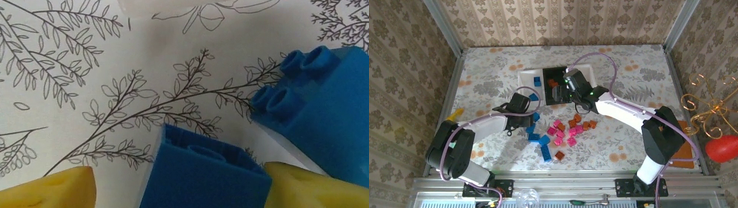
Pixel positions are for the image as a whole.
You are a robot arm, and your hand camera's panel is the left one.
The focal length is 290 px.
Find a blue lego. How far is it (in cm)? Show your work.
Pixel: (196, 200)
Endpoints: (145, 188), (269, 188)
Size in pixels = 269 − 145 = 124 px
Actual size ≈ 3.3 cm
Depth = focal length × actual size / size in pixels = 290 × 3.3 / 124 = 7.7 cm
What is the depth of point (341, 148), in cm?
7.7
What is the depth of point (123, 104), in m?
0.107
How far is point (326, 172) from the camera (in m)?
0.078
